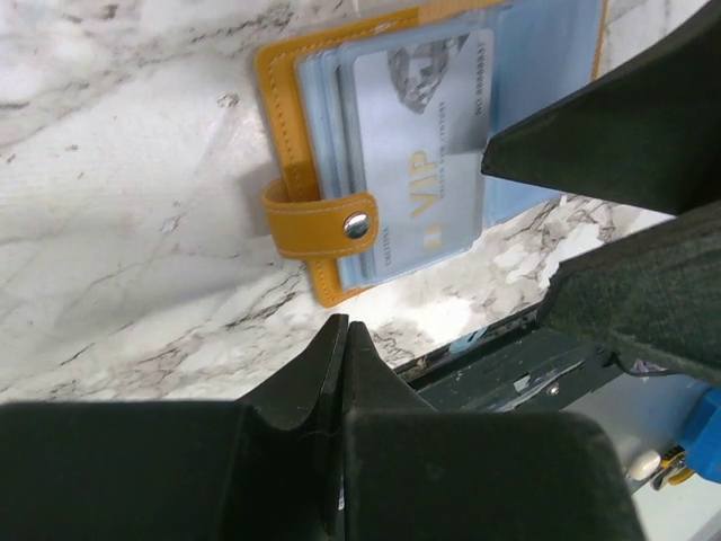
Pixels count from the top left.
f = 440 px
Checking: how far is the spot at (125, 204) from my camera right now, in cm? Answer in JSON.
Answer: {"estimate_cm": 13.3}
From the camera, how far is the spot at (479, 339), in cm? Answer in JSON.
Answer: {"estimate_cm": 29.0}
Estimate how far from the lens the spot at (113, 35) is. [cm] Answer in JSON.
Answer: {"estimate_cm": 11.2}
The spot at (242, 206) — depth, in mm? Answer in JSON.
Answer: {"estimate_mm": 153}
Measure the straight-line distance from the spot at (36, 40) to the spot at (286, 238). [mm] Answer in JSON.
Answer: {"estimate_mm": 81}
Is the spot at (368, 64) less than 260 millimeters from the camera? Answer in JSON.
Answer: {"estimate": true}
